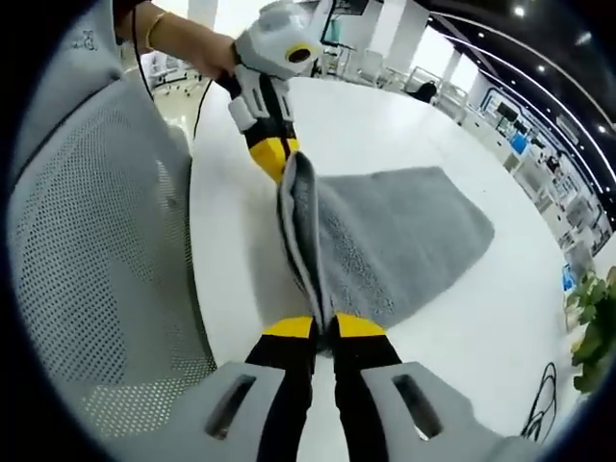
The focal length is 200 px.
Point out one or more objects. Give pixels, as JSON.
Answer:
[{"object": "mesh-backed chair", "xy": [106, 269]}]

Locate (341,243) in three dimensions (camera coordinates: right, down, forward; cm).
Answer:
(2.2, 1.8, 19.9)

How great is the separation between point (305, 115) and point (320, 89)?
0.832 feet

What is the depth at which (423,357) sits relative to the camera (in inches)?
5.78

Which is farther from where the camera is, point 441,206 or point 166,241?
point 441,206

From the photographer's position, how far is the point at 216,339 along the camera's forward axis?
0.130 meters

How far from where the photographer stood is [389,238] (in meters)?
0.221

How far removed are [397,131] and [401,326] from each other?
1.488ft

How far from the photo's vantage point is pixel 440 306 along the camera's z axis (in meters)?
0.184

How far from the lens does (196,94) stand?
2.276m

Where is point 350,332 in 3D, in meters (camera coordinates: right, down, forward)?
(0.015, 0.051, 0.086)

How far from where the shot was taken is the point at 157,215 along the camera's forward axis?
15.7cm

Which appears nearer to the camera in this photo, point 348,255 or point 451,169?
point 348,255

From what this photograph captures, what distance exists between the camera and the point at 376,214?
0.784 feet

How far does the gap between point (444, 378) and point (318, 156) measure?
13.18 inches

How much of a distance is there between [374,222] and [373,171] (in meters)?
0.110

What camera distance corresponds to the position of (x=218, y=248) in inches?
7.05

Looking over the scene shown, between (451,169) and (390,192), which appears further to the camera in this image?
(451,169)
